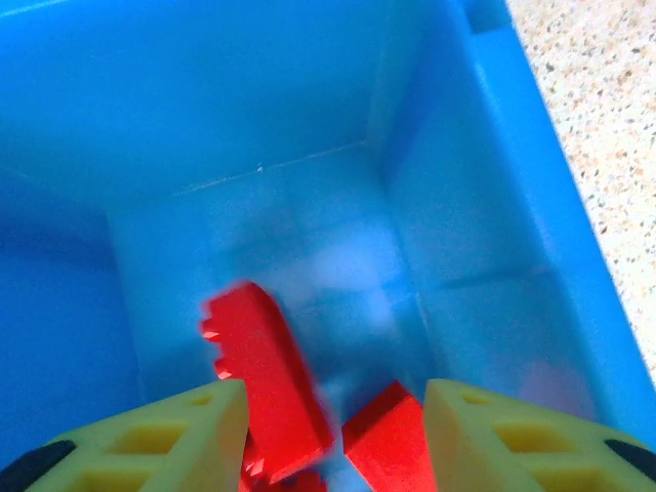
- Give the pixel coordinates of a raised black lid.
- no raised black lid visible
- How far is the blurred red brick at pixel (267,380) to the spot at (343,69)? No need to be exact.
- about 104 mm
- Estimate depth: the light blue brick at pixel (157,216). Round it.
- not visible
